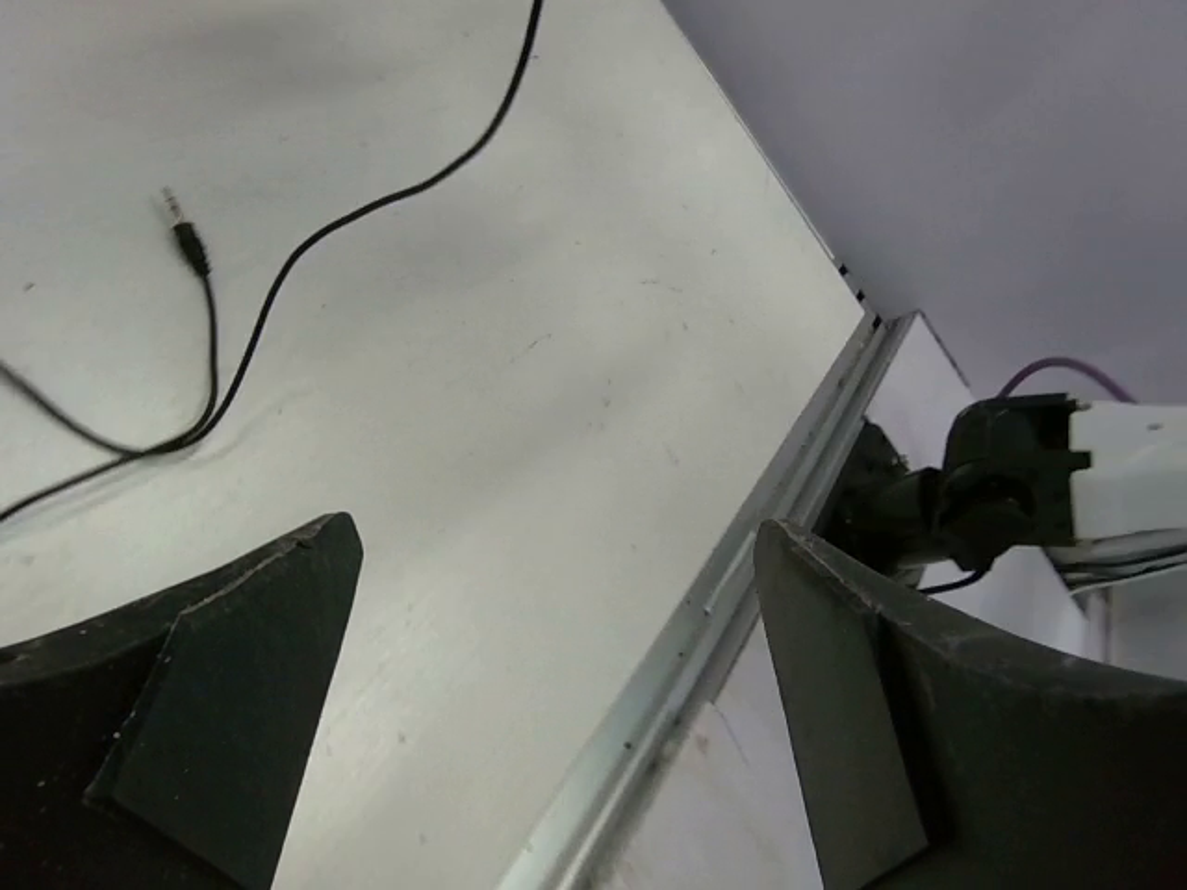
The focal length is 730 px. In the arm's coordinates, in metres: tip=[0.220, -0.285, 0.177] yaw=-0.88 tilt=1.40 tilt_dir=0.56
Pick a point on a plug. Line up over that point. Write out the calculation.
Plug: at (186, 238)
Spot straight below the gripper: (295, 656)
Gap right in the image ≈ -0.075 m
Gap up in the image ≈ 0.151 m
Image right, in the arm's axes = (cos(yaw), sin(yaw)) = (cos(-0.88), sin(-0.88)) = (0.637, -0.771)
Image up, in the arm's axes = (-sin(yaw), cos(yaw)) = (0.771, 0.637)
Move = gap right × image right + gap up × image up = -0.075 × (0.637, -0.771) + 0.151 × (0.771, 0.637) = (0.069, 0.154) m
Goal = tip + move = (0.220, -0.285) + (0.069, 0.154) = (0.289, -0.131) m
Distance to move = √(0.069² + 0.154²) = 0.169 m
Lined up before the move (within 0.02 m)? 0.169 ≥ 0.02, so no
